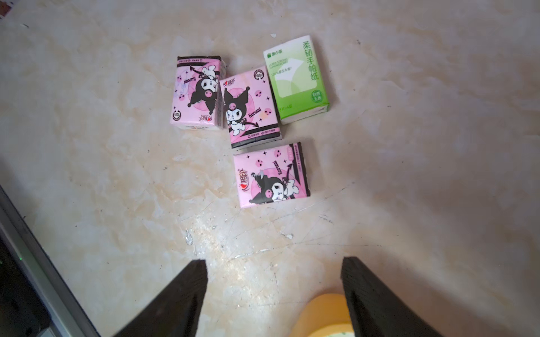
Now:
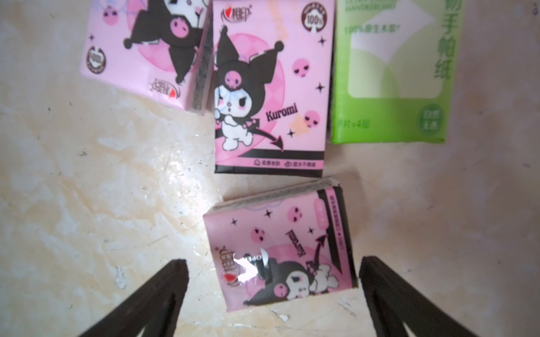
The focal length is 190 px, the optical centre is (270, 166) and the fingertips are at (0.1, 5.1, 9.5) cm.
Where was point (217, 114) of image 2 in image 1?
[228, 122]
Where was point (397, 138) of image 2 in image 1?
[306, 107]
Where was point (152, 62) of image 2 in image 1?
[199, 109]
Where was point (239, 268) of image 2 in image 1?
[248, 180]
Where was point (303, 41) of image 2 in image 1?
[256, 83]
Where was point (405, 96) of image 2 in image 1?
[302, 90]
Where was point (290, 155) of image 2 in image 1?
[262, 129]
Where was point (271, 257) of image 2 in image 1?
[265, 174]
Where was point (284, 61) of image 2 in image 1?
[251, 93]
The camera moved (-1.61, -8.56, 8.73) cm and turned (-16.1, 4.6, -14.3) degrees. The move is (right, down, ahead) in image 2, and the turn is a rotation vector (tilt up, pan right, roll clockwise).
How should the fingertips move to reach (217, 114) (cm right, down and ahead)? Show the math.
In image 1: (228, 122)
Lens distortion: small
Corrected for the turn = (228, 122) rotated by (16.1, -4.6, 14.3) degrees = (227, 46)
Shift in y = 46 - 114 = -68 px
Pixels from centre = 46 - 166 = -120 px
Depth = (focal length · move down - pixels from centre · move ahead) / shift = (190 · (-8.56) - (-120) · 8.73) / (-68) = (-1626.4 - (-1047.6)) / (-68) = -578.8 / (-68) = 8.5 cm
Right of the camera = (x - centre x) · depth / focal length = (217 - 270) · 8.5 / 190 = -2.4 cm
Down from the camera = (y - centre y) · depth / focal length = (114 - 166) · 8.5 / 190 = -2.3 cm
Offset = (right, down, depth) - fingertips = (-2.4, -2.3, 8.5) - (0.1, 5.1, 9.5) = (-2.5, -7.4, -1.0) cm
Between the fingers? no
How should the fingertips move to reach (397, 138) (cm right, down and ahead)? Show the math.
In image 1: (306, 107)
Lens distortion: small, but non-square pixels can throw off triangulation
Depth ≈ 8.5 cm
Right of the camera = (x - centre x) · depth / focal length = (397 - 270) · 8.5 / 190 = 5.7 cm
Down from the camera = (y - centre y) · depth / focal length = (138 - 166) · 8.5 / 190 = -1.3 cm
Offset = (right, down, depth) - fingertips = (5.7, -1.3, 8.5) - (0.1, 5.1, 9.5) = (5.6, -6.4, -1.0) cm
Between the fingers? no
